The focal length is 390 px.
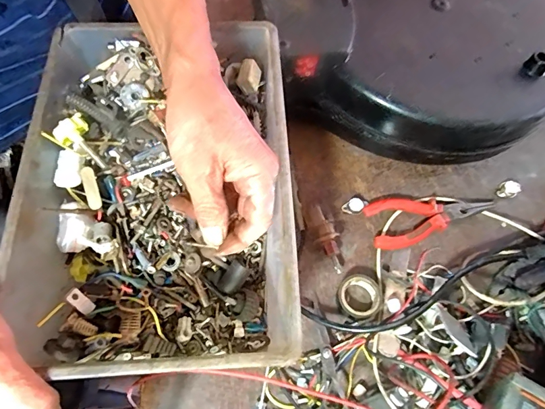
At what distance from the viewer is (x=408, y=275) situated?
413 millimetres

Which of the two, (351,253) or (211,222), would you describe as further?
(351,253)

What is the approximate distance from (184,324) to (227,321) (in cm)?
4.2

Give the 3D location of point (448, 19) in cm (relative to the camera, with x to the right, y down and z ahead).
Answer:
(19.7, -20.7, 43.8)

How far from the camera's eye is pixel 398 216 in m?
0.448

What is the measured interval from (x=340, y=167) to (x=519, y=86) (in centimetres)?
20.4

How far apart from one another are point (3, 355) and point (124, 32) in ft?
0.914

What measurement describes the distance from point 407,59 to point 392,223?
0.584 ft

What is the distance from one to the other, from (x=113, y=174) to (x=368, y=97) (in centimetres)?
25.2

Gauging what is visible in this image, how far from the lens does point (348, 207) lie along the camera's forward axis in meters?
0.443

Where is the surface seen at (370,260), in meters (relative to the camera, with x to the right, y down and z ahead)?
(0.107, 0.061, 0.425)

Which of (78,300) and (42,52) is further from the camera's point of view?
(42,52)

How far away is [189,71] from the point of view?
27.0 cm

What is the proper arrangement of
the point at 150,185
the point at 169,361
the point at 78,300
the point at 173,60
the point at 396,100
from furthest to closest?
the point at 396,100 → the point at 150,185 → the point at 78,300 → the point at 173,60 → the point at 169,361

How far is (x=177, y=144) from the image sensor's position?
0.273 metres

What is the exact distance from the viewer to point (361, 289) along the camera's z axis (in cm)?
41.0

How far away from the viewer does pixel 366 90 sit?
0.387 m

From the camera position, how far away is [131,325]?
12.26 inches

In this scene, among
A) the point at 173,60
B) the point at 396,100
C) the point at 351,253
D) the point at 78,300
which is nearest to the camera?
the point at 173,60

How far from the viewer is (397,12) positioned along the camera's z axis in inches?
17.43

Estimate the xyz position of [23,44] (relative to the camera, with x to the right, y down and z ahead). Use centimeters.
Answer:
(-21.5, -13.8, 33.6)

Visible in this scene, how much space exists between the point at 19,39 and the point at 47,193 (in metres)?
0.138

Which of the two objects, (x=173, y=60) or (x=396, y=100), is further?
(x=396, y=100)
